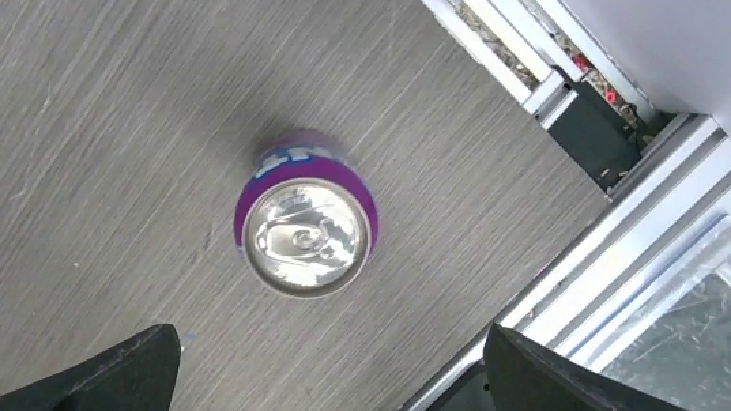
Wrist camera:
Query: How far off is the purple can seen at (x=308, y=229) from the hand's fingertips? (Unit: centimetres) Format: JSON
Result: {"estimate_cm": 8.5}
